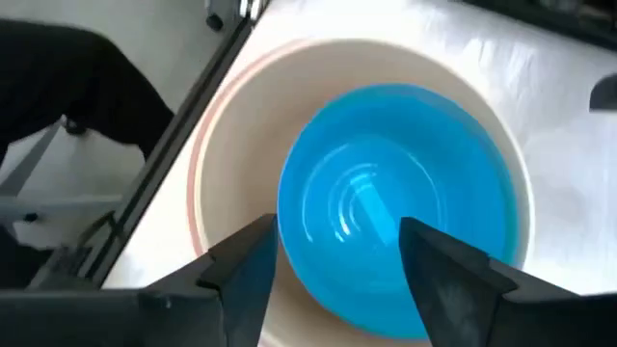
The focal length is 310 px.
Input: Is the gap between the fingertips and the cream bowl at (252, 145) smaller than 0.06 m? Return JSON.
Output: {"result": false}
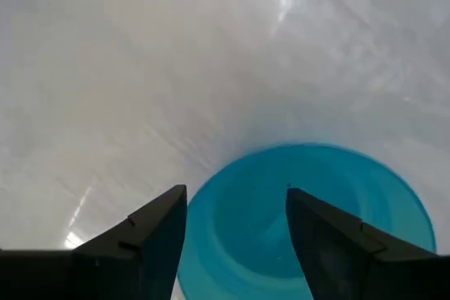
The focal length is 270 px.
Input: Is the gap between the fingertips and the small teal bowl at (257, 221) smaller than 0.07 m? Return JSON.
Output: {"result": true}
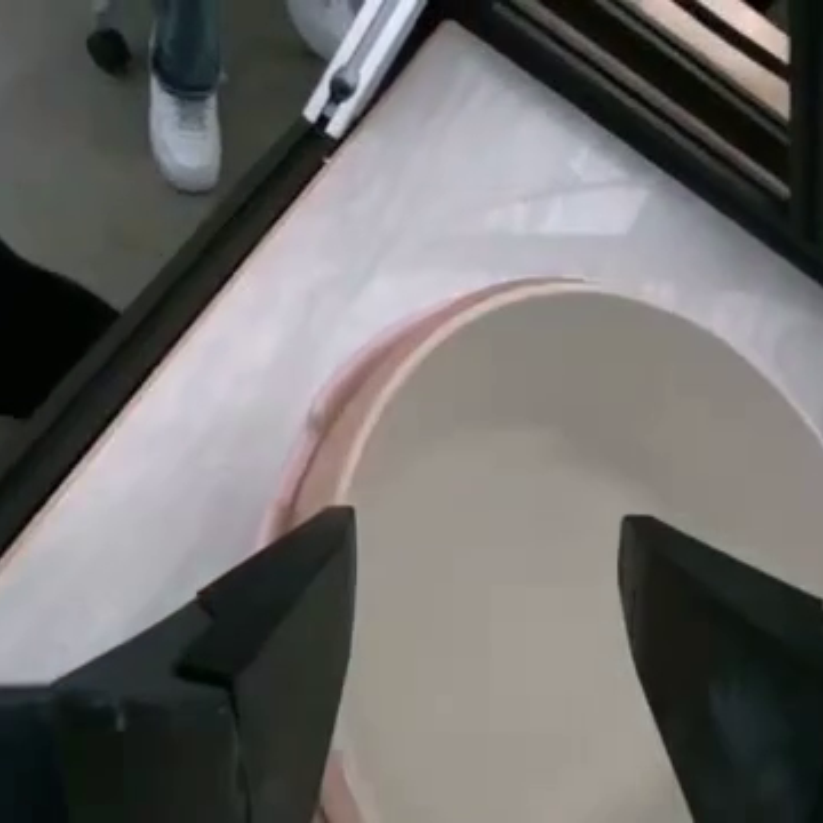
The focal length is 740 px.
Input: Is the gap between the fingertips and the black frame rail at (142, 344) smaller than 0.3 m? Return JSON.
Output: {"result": true}
